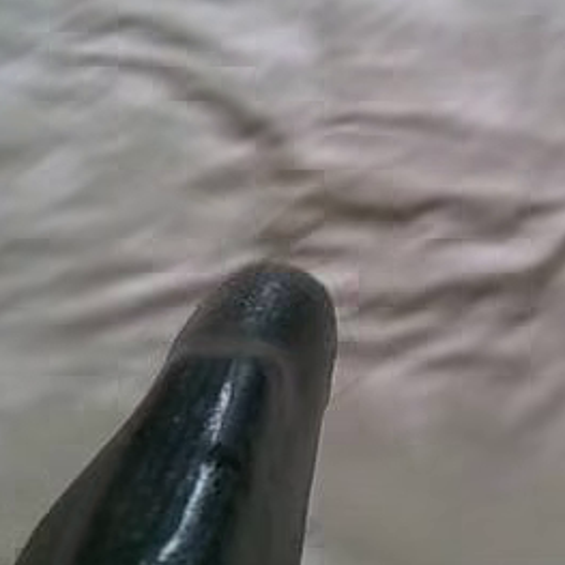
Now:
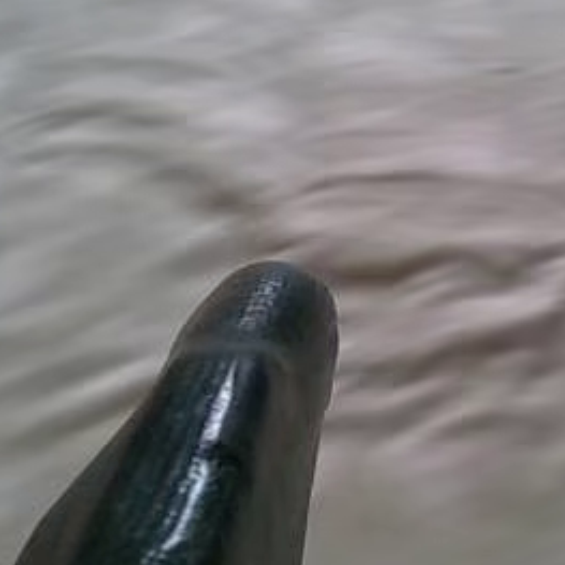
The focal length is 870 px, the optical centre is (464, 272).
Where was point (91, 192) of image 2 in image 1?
[128, 104]
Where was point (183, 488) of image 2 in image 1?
on the gripper
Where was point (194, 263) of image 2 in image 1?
[221, 183]
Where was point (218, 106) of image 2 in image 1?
[250, 30]
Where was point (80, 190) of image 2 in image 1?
[118, 100]
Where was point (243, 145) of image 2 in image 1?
[272, 72]
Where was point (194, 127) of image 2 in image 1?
[227, 50]
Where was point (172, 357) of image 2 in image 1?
on the gripper
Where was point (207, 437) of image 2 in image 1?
on the gripper
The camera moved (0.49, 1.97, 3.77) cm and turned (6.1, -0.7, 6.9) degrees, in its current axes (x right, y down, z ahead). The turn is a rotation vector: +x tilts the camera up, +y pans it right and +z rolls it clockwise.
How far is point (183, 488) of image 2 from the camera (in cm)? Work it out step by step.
In image 1: it moves with the camera, so can't triangulate
Estimated depth ≈ 6.0 cm
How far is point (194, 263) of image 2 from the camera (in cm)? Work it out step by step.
In image 1: (221, 183)
Lens distortion: small
Corrected for the turn = (221, 183) rotated by (-6.1, 0.7, -6.9) degrees = (230, 305)
Shift in y = 305 - 263 = 42 px
Pixels from centre = 305 - 272 = 33 px
Depth = (focal length * move down - pixels from centre * move ahead) / shift = (870 * 1.97 - 33 * 3.77) / 42 = (1713.9 - 124.41) / 42 = 1589.49 / 42 = 37.8 cm
